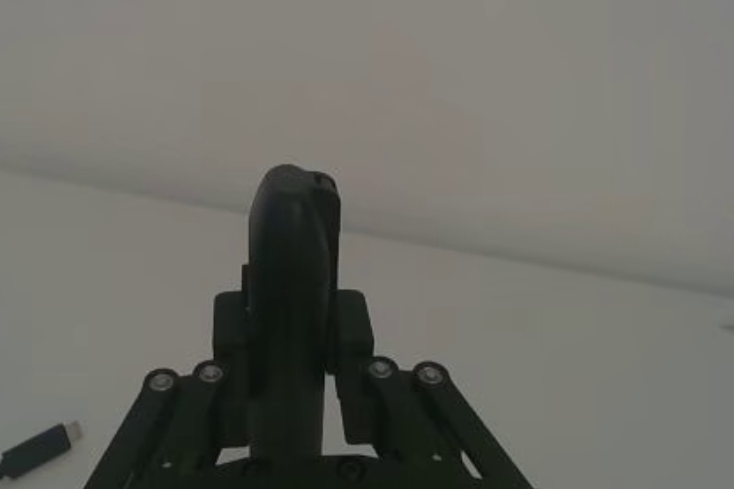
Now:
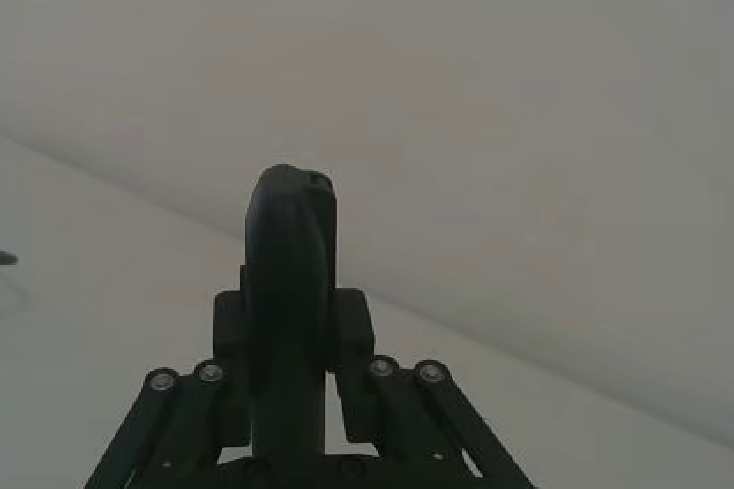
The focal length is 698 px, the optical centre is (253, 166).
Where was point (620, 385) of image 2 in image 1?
hidden
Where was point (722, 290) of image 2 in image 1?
[350, 144]
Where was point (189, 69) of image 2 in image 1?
out of view
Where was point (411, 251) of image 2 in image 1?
[154, 160]
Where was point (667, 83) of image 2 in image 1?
[290, 9]
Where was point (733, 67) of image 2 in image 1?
out of view
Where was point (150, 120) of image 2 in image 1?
out of view
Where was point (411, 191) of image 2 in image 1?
[144, 114]
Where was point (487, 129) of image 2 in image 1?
[185, 59]
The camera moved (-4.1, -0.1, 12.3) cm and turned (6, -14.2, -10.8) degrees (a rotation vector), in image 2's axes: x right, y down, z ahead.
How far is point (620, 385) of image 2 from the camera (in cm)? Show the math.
In image 1: hidden, so can't triangulate
Depth by eye ~ 35.6 cm
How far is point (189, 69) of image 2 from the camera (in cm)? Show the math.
In image 1: out of view, so can't triangulate
Depth by eye ~ 49.7 cm
